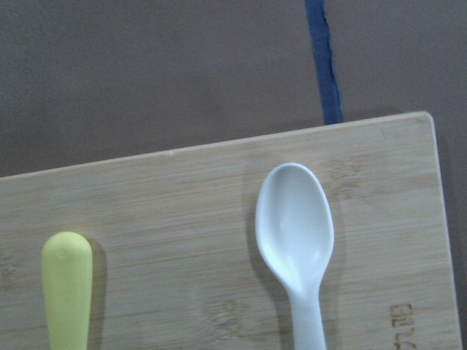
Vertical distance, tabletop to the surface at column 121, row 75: 0 cm
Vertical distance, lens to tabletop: 17 cm
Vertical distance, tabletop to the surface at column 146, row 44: 0 cm
